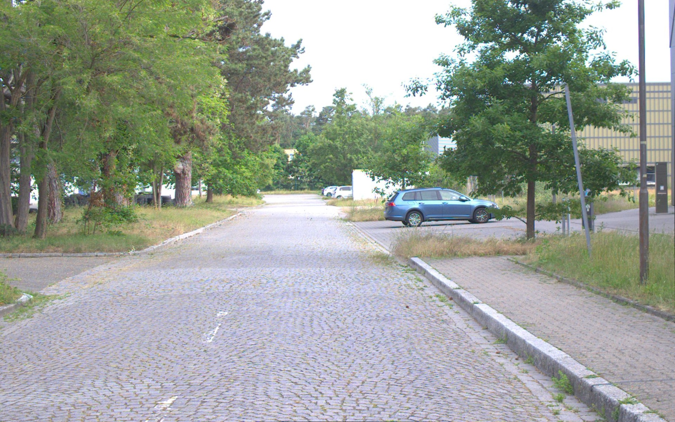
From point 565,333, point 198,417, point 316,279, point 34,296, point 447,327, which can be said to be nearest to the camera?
point 198,417

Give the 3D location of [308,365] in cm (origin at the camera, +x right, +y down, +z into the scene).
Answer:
(-23, 135, 1025)

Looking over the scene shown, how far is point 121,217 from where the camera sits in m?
33.8

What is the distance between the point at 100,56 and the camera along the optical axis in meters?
27.4

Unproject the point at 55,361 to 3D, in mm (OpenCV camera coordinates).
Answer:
(-2554, 1401, 10973)

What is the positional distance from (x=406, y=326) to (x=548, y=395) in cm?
455

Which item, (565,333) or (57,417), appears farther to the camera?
(565,333)

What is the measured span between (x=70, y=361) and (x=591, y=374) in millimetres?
4613

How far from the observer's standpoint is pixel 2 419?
8173 millimetres

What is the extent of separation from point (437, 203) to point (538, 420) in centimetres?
3844

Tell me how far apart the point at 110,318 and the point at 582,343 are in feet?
20.2

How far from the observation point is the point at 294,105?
236 feet

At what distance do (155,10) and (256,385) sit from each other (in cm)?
1930

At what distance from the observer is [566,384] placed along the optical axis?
950cm

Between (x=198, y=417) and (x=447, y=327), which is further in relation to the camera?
(x=447, y=327)

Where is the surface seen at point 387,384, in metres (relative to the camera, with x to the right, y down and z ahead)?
(0.41, 1.38, 9.47)

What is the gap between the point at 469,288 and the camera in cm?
1725

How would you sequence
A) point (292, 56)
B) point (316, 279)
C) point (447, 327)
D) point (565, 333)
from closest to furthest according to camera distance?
point (565, 333), point (447, 327), point (316, 279), point (292, 56)

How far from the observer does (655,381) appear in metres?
8.92

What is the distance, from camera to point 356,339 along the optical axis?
12269mm

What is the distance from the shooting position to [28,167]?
107 feet

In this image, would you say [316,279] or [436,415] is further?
[316,279]

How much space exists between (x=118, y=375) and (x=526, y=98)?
58.8 ft
